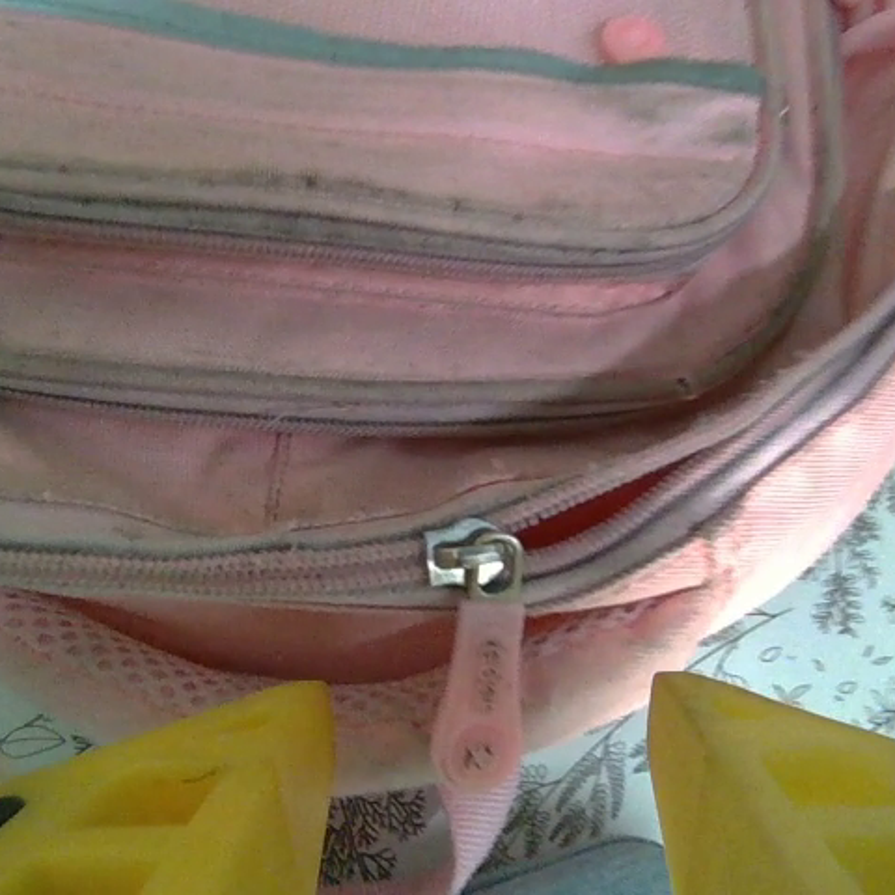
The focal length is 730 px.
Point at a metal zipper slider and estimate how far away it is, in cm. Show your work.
Pixel: (474, 558)
Opposite edges: (474, 520), (481, 791)
Apparent size = √((481 - 474)² + (791 - 520)²) = 271 px
Physical size ≈ 4.0 cm
Distance = focal length · physical size / apparent size = 730 · 4.0 / 271 = 10.8 cm
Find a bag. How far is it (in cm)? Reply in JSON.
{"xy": [539, 247], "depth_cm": 14.9}
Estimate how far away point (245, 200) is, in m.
0.138
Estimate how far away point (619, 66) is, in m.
0.165
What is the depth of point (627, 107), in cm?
16.0
